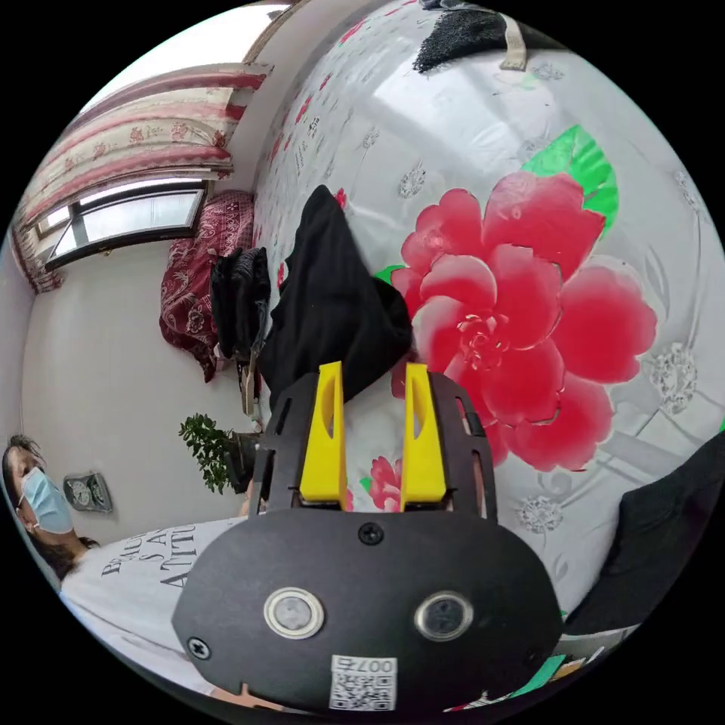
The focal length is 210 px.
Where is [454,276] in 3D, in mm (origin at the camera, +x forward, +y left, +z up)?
(140, -67, 70)

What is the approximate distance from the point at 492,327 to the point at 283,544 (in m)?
0.15

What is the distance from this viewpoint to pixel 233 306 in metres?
0.70

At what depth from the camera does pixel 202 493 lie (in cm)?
106.8

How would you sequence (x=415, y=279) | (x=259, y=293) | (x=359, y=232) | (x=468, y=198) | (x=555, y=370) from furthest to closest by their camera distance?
(x=259, y=293) > (x=359, y=232) > (x=415, y=279) > (x=468, y=198) > (x=555, y=370)

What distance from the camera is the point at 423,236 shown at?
0.16 m

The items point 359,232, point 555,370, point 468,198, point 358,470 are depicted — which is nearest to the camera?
point 555,370

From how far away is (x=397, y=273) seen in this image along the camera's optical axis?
18.8 cm

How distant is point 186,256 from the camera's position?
1.02 m

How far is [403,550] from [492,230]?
170 mm

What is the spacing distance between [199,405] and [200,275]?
0.89 meters

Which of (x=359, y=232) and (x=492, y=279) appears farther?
(x=359, y=232)

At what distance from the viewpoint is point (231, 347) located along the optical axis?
2.653 feet

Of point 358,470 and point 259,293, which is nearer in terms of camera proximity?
point 358,470

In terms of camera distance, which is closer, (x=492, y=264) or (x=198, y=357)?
(x=492, y=264)

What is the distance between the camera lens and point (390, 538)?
4.3 centimetres

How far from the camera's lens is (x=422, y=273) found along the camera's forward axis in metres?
0.17

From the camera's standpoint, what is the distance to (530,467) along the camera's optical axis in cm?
10.5

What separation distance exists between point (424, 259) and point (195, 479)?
172.2 cm

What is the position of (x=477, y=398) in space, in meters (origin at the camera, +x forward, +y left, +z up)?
(0.137, -0.081, -0.020)

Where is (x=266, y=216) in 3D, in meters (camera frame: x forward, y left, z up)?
(0.765, 0.446, 0.704)

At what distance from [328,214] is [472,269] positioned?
250mm
